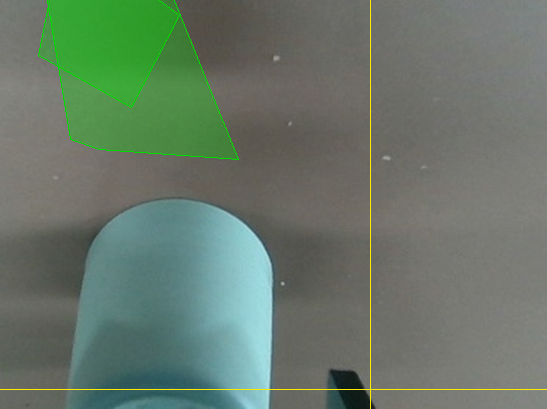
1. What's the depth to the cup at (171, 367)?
142 mm
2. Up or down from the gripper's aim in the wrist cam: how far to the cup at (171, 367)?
up by 14 mm
